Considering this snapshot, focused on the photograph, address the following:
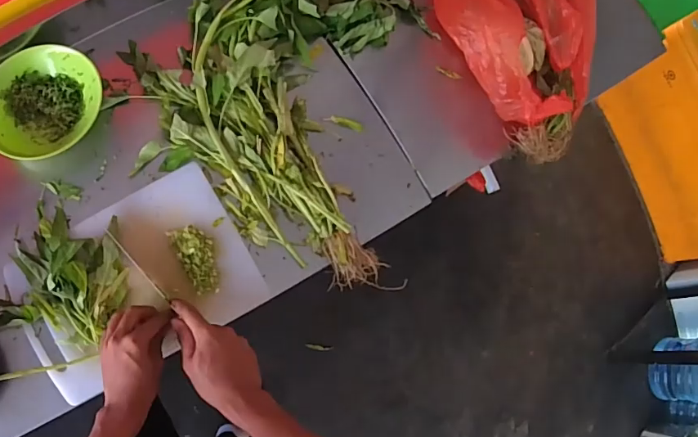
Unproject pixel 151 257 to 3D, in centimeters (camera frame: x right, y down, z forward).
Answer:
(-24.6, 4.7, 59.1)

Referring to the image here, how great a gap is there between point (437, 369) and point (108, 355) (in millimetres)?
1318

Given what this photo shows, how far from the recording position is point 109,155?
615 millimetres

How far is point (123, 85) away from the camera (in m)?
0.638

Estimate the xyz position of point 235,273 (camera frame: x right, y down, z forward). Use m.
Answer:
(-0.146, 0.071, 0.630)

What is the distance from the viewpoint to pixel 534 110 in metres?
0.727

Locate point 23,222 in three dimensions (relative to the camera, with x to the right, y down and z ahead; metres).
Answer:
(-0.422, -0.005, 0.560)

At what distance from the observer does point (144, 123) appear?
25.12 inches

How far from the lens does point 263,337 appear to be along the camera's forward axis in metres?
1.486

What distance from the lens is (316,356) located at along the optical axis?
1528mm

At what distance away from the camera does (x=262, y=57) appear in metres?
0.682

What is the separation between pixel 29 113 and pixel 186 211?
26.9 cm

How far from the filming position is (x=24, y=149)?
57.1 cm

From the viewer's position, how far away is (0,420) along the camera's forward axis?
0.487 m
